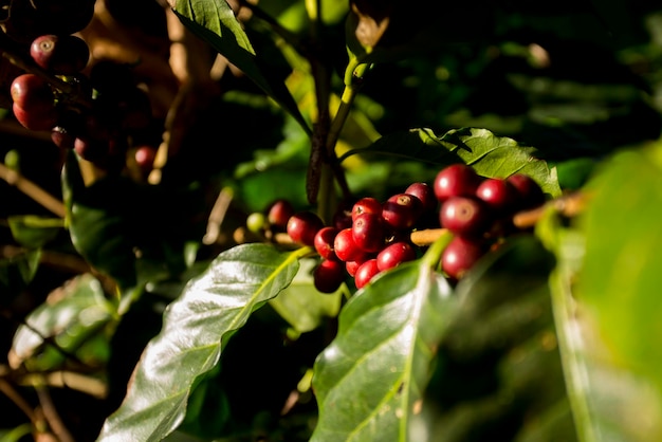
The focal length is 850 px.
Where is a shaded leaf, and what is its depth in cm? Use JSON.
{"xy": [467, 151], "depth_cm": 32.5}
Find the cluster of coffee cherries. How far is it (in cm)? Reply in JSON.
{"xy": [406, 215], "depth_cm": 30.6}
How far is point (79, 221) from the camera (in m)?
0.403
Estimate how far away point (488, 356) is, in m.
0.245
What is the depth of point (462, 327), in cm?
24.5
